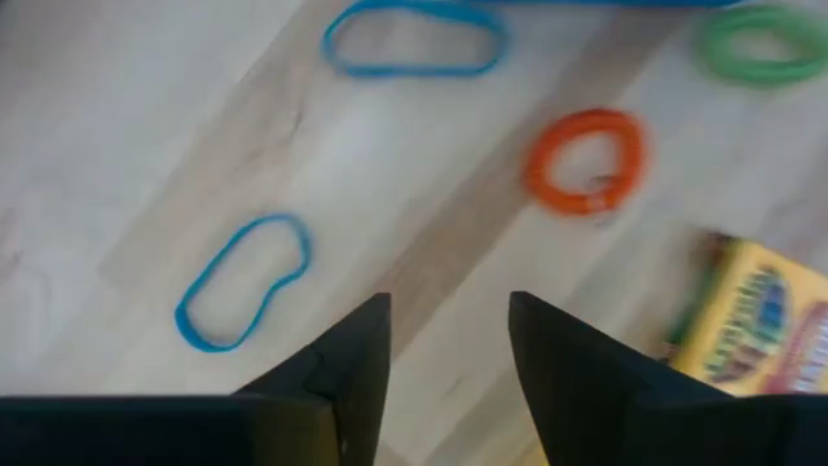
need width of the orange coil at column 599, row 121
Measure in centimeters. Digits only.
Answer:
5.3
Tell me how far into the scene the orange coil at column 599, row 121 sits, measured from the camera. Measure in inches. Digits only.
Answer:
7.3
